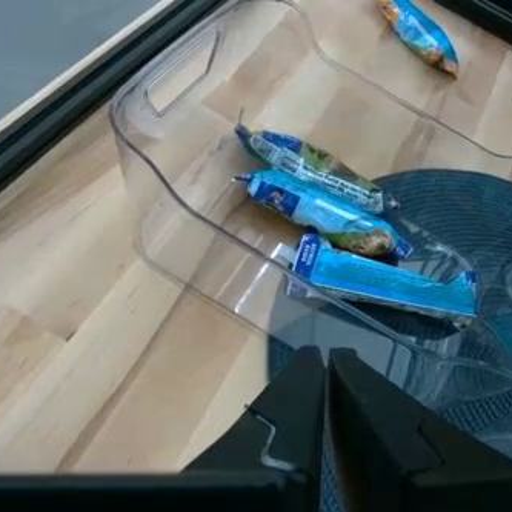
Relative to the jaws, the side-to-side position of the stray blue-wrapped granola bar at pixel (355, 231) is 4.1 cm to the right.
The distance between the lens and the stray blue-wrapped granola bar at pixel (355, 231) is 34.1 cm.
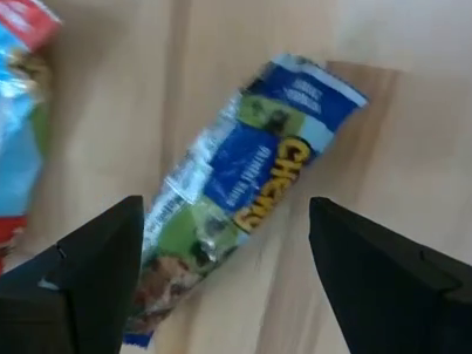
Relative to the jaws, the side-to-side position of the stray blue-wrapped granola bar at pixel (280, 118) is 1.4 cm to the right.
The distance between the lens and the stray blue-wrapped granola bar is 10.2 cm.
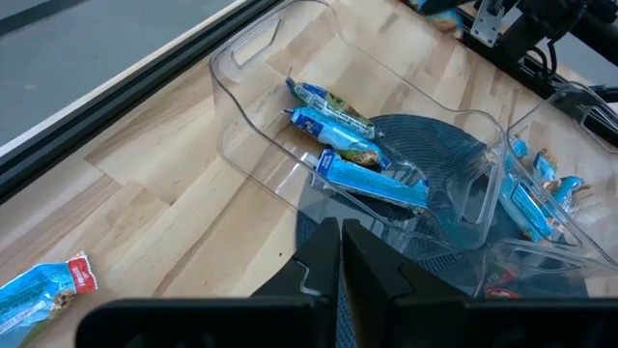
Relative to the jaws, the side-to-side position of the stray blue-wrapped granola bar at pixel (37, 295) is 19.3 cm to the left.
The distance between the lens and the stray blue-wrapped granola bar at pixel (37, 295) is 20.6 cm.
